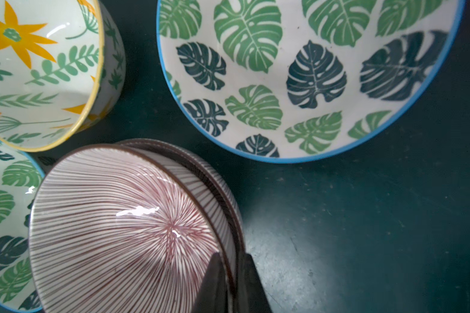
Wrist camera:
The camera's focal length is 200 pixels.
What lateral offset do the fingertips have to make up to be aligned with the pink-striped ceramic bowl located at (119, 225)? (Unit: centimeters)
Answer:
6.8 to the left
how much further forward from the gripper tips to the pink-striped ceramic bowl located at (119, 225)
(Unit: centimeters)
Answer:
3.3
